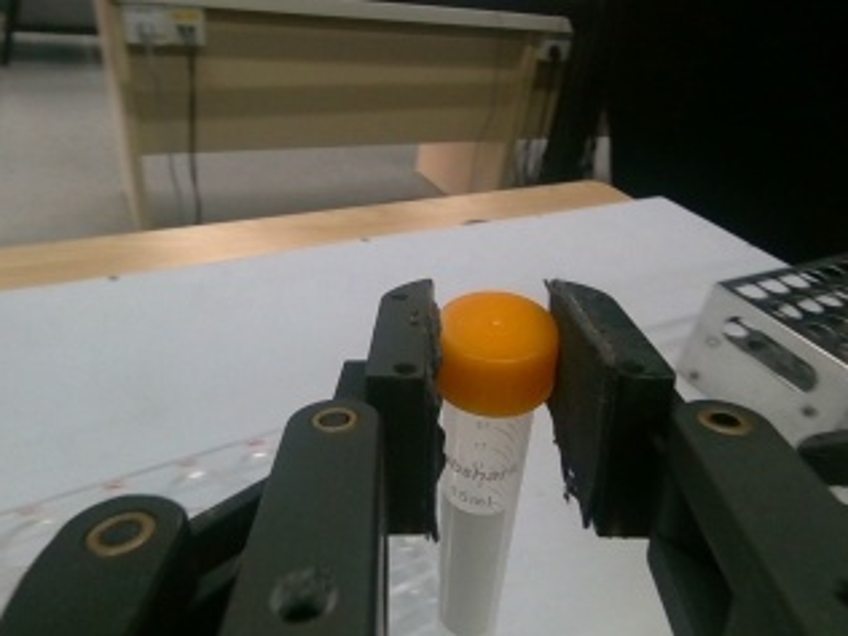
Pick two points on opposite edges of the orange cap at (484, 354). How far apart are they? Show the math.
Actual size ≈ 1.8 cm
Edge pixels: (444, 354), (556, 354)
Size in the image = 556 - 444 = 112 px
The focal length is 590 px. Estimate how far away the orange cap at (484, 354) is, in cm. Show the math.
Distance from the camera = focal length * actual size / size in the image = 590 * 1.8 / 112 = 9.5 cm
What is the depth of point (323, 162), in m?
2.446
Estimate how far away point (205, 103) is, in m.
1.452
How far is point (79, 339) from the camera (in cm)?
35.6
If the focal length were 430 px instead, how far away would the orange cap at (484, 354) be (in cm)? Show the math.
Distance from the camera = focal length * actual size / size in the image = 430 * 1.8 / 112 = 6.9 cm
